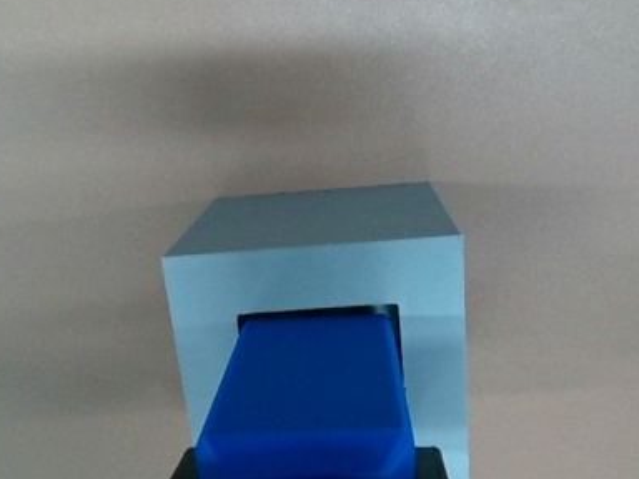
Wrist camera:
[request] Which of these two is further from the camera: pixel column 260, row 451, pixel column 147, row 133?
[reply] Pixel column 147, row 133
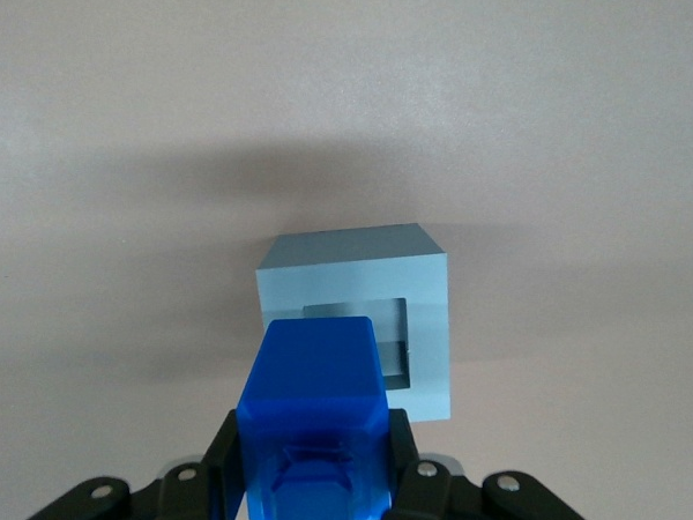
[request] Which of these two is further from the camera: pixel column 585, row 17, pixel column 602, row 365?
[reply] Pixel column 602, row 365
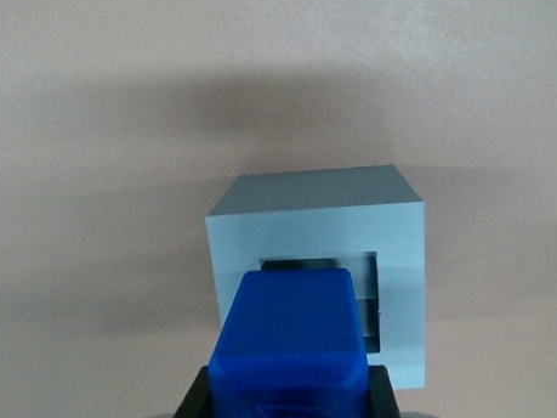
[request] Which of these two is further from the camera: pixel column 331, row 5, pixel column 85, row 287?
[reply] Pixel column 85, row 287
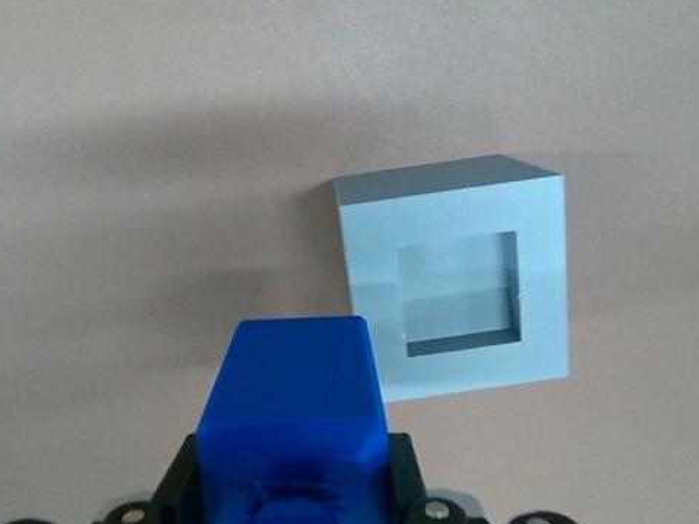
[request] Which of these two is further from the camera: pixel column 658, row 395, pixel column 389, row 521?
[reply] Pixel column 658, row 395
